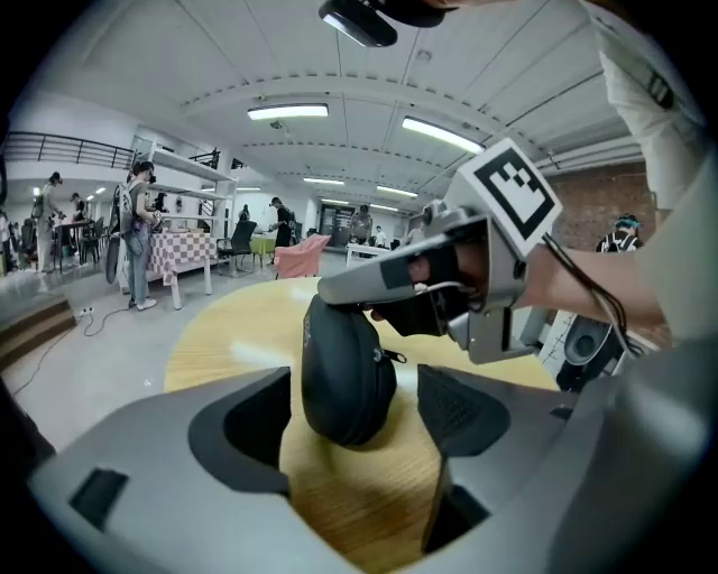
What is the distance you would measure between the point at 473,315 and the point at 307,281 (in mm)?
420

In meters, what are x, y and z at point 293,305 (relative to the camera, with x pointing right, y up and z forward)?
(-0.122, -0.036, 0.307)

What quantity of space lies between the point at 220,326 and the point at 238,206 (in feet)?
22.22

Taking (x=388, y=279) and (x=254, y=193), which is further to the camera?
(x=254, y=193)

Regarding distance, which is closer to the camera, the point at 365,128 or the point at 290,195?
the point at 365,128

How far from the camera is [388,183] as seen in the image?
459.1 cm

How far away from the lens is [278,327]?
0.23m

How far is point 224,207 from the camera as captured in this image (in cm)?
297.9

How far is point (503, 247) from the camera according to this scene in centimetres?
9.9

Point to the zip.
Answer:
(390,357)

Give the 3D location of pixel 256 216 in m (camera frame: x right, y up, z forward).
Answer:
(-3.470, 2.367, 5.036)

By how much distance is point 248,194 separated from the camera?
4776mm

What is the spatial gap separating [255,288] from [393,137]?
3.57 meters

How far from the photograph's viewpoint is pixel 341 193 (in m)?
4.88

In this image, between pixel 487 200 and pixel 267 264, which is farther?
pixel 267 264

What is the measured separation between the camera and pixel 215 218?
254.1cm

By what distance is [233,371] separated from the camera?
13.5 centimetres

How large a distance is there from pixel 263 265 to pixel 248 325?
4.10 meters
